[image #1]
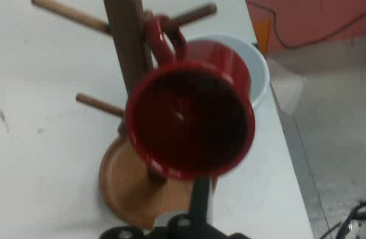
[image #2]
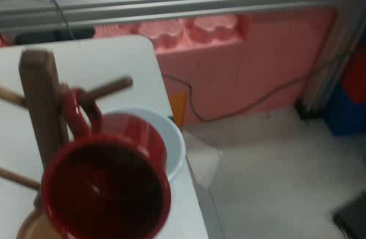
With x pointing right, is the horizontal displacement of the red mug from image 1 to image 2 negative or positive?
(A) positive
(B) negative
(B)
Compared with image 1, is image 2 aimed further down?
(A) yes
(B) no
(B)
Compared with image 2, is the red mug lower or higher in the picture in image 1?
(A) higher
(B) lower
(A)
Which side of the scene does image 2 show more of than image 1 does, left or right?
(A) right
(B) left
(A)
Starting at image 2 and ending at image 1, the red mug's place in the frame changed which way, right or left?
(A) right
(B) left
(A)
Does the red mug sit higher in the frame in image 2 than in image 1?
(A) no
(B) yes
(A)
